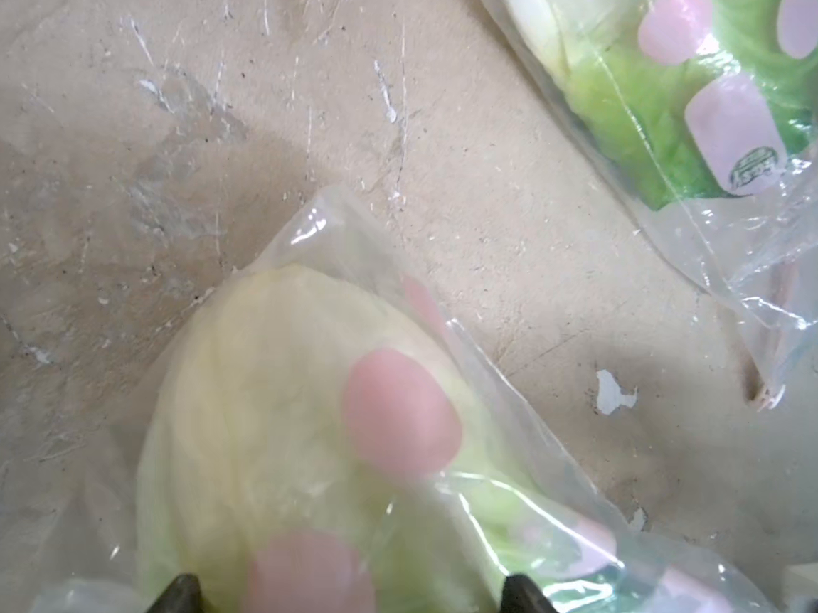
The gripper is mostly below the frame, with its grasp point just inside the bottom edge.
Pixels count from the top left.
Input: gripper to the bagged cabbage located at column 683, row 26: go left or go right?
A) right
B) left
Output: A
Input: To aim straight at the bagged cabbage located at column 683, row 26, how far up or down in the gripper's frame should the gripper travel?
A) up: 104 millimetres
B) down: 104 millimetres
Output: A
Input: How far to go forward till I'm level with the bagged cabbage located at column 683, row 26?
A) 151 millimetres
B) 92 millimetres
Output: A
